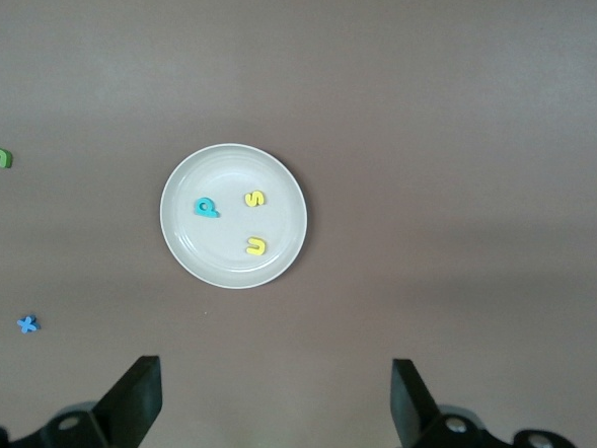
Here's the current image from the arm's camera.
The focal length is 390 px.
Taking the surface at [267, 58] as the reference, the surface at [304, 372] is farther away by 3.8 inches.
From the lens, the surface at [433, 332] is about 22.5 inches away.
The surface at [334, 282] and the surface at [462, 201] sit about 8.2 inches from each other.
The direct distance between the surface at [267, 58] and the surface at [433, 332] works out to 17.6 inches.
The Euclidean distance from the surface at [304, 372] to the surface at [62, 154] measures 18.6 inches.
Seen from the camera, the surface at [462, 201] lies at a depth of 20.7 inches.
